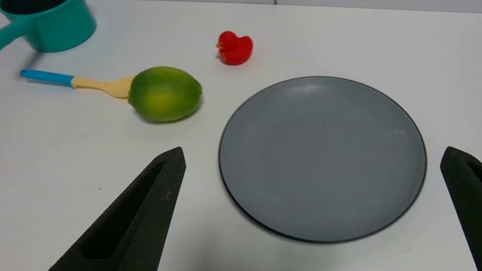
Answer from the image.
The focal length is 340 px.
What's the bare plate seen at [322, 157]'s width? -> Roughly 22.0 cm.
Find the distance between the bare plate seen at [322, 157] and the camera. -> Roughly 37.9 cm.
